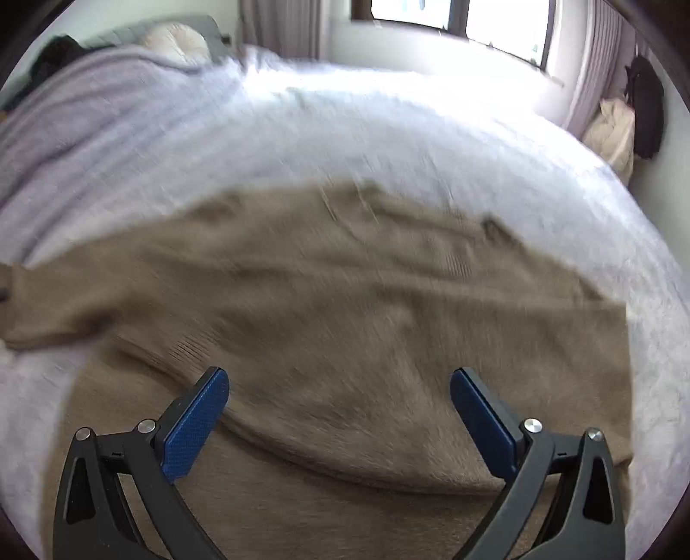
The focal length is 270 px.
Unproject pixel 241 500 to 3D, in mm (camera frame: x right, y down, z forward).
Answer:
(-43, 92, 82)

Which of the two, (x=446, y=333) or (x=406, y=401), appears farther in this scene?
(x=446, y=333)

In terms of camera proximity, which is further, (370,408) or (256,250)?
(256,250)

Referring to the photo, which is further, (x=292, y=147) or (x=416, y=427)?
(x=292, y=147)

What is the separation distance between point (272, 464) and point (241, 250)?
0.127 meters

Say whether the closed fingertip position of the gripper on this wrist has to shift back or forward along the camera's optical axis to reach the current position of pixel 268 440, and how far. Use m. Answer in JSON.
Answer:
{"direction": "back", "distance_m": 0.029}

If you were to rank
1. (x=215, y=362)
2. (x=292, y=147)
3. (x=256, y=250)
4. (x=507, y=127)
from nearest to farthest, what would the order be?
(x=215, y=362) → (x=256, y=250) → (x=292, y=147) → (x=507, y=127)

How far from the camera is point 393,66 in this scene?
3.614 ft

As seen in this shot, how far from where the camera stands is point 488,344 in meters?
0.127

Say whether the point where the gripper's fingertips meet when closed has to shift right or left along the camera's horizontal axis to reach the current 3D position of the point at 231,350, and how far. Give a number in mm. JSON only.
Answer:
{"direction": "left", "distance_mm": 55}

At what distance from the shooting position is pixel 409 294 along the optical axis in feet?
0.478

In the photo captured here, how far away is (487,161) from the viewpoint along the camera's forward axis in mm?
290

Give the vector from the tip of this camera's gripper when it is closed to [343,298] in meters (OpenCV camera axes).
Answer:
(0.001, -0.032, 0.013)

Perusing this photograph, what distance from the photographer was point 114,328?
0.413 ft

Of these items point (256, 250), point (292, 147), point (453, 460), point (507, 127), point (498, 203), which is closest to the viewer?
point (453, 460)

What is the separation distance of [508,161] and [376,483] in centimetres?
42.0

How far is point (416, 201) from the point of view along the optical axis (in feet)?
0.701

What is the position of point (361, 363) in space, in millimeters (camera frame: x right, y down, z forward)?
(10, 33, 118)

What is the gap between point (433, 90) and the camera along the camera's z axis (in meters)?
0.608

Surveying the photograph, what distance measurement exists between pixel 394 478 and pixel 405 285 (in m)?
0.103

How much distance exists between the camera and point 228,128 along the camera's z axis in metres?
0.355

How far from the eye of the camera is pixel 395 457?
0.309 ft

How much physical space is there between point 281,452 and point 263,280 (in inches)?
3.66

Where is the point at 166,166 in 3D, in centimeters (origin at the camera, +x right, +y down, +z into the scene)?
(-24.2, -17.4, 28.0)

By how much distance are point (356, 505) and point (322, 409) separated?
48 mm

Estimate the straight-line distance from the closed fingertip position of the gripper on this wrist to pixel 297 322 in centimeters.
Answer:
3.1

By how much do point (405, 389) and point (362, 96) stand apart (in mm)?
611
